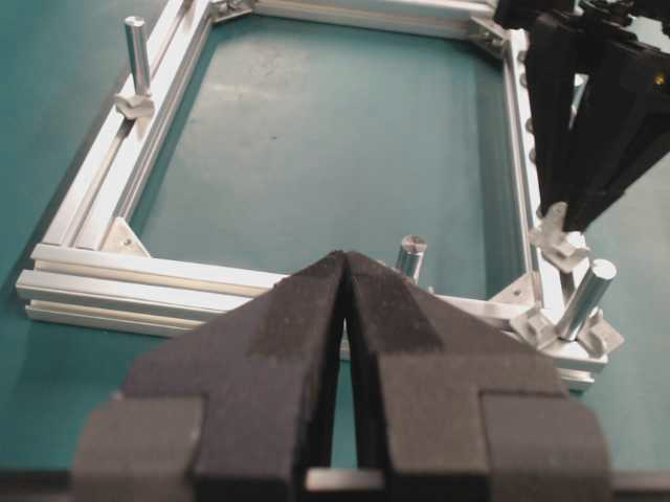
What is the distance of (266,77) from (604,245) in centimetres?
27.7

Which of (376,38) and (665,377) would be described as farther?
(376,38)

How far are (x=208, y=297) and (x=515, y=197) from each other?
0.218m

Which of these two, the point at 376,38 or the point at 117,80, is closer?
the point at 117,80

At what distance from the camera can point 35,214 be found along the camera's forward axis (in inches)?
16.09

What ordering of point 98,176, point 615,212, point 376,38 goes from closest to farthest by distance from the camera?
point 98,176
point 615,212
point 376,38

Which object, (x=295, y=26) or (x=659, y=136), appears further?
(x=295, y=26)

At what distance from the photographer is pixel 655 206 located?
0.456 m

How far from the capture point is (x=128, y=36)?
410mm

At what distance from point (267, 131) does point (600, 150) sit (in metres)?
0.259

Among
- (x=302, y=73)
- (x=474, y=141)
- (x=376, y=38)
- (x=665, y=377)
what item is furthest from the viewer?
(x=376, y=38)

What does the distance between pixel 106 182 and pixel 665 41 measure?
51.1cm

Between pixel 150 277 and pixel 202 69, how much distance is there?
231mm

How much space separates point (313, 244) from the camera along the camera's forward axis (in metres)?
0.410

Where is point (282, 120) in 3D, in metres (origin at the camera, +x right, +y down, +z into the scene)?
(-0.030, -0.092, 0.487)

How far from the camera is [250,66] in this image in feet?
1.737

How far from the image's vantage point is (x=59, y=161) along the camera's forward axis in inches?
17.37

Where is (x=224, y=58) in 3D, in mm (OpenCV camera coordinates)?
(-79, -152, 535)

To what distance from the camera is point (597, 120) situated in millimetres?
274

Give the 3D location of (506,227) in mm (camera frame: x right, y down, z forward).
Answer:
(119, -13, 431)

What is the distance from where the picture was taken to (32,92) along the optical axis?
1.599 feet

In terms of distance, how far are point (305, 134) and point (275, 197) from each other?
68mm

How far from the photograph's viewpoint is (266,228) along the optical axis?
41.5 centimetres
